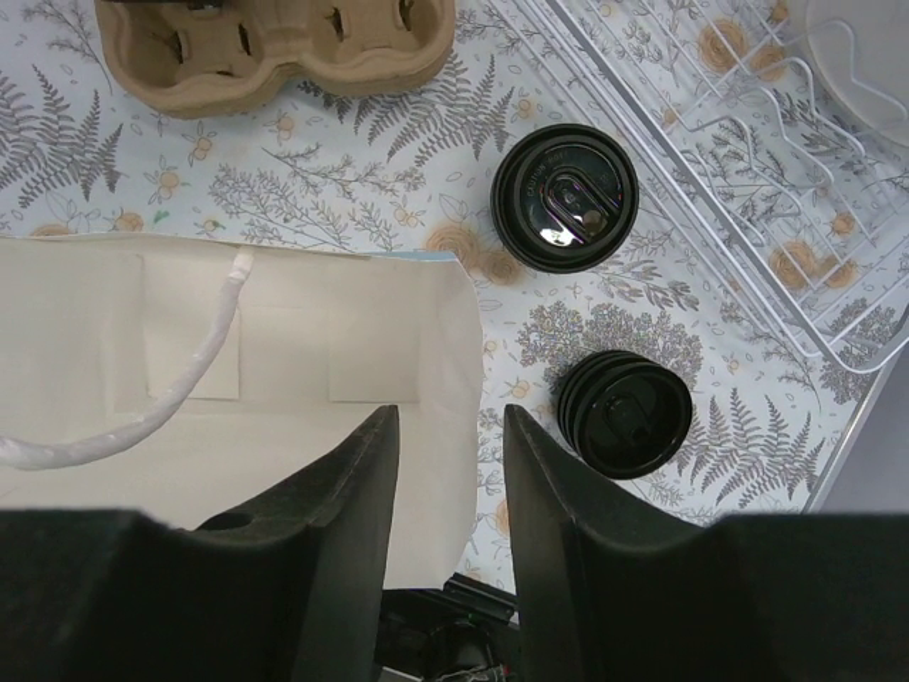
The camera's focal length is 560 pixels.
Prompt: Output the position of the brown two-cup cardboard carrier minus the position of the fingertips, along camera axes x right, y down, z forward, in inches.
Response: -6.5, -8.5, 9.0

